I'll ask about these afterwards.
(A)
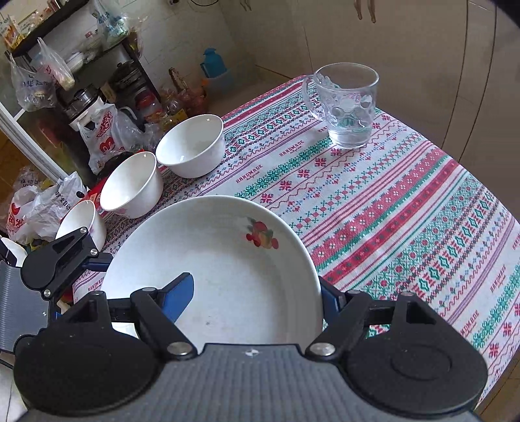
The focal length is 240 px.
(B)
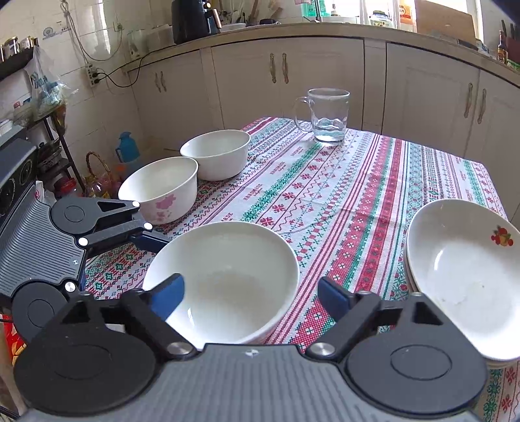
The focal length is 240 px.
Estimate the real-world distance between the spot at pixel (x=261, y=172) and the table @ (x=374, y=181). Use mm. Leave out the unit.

175

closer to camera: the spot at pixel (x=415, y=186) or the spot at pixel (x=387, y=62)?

spot at pixel (x=415, y=186)

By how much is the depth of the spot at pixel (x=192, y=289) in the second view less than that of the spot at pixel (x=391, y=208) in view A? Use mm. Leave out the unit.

60

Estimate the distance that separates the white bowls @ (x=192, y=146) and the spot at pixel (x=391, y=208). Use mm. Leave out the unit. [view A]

308

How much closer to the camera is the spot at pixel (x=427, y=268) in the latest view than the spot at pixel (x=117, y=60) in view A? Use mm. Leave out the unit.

983

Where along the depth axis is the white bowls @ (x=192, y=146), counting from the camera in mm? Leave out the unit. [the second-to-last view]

375

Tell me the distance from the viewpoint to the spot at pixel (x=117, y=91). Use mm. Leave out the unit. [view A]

1216

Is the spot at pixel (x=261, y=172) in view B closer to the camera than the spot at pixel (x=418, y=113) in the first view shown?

yep

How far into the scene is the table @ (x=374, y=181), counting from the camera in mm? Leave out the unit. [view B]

322

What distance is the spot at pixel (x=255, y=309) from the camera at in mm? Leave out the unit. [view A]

146

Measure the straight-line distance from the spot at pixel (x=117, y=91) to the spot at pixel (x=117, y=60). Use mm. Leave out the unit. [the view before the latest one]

248

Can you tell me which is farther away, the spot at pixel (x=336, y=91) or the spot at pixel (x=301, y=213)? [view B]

spot at pixel (x=336, y=91)

